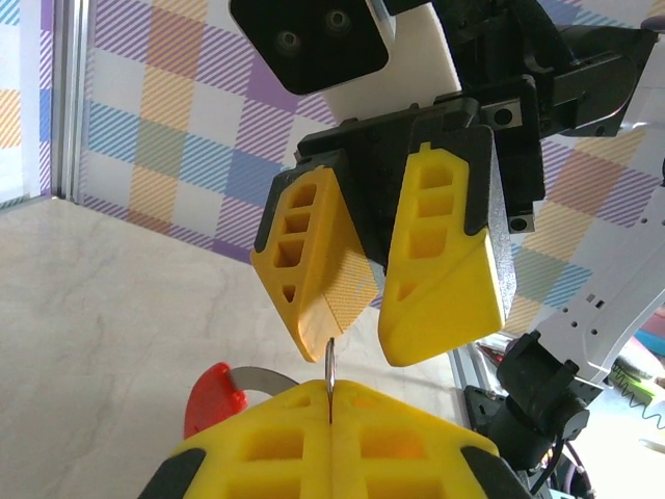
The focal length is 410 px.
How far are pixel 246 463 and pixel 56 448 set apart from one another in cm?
36.4

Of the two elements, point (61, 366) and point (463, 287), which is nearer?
point (463, 287)

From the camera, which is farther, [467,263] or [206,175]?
[206,175]

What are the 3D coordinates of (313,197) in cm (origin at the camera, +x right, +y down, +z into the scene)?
(-0.5, -1.9, 14.3)

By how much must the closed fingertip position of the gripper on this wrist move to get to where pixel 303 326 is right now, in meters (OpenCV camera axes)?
(-0.007, -0.014, 0.021)

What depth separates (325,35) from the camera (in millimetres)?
132

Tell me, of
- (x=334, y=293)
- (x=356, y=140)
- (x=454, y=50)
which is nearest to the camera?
(x=334, y=293)

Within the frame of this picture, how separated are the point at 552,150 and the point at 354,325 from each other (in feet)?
1.382

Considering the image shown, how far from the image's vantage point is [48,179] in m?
0.732

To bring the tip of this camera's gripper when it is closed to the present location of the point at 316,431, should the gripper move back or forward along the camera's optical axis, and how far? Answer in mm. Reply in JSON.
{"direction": "back", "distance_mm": 24}

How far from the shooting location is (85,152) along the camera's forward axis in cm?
74.6

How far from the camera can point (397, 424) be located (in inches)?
2.80

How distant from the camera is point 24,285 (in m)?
0.484

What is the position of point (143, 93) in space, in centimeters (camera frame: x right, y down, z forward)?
(-31.3, -27.0, 69.4)

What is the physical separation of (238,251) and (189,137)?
0.222 m

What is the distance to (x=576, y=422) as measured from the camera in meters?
0.394

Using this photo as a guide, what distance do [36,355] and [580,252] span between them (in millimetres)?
796

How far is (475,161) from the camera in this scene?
11.3 centimetres

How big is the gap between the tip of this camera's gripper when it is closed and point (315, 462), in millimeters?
33

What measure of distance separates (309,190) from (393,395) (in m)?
0.430

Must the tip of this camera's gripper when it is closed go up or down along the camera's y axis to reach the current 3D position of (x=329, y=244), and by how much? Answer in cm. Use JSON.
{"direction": "up", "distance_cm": 3.7}

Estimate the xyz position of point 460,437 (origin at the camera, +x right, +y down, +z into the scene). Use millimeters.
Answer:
(22, 30, 66)

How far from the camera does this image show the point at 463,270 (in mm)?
96

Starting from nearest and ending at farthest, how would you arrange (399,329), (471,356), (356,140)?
1. (399,329)
2. (356,140)
3. (471,356)

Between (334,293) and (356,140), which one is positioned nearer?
(334,293)

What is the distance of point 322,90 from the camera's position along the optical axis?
5.98 inches

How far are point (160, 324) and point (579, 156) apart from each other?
0.670 metres
